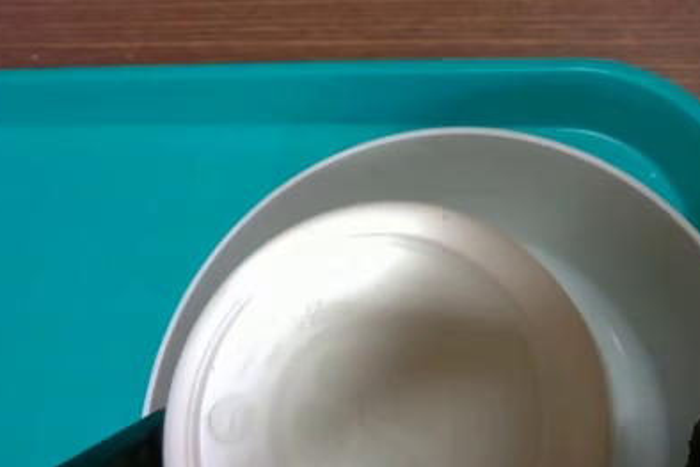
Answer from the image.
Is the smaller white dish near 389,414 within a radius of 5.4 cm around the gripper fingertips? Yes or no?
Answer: Yes
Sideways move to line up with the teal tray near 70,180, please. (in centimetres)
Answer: left by 12.6
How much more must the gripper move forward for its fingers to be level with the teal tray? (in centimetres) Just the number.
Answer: 11.2
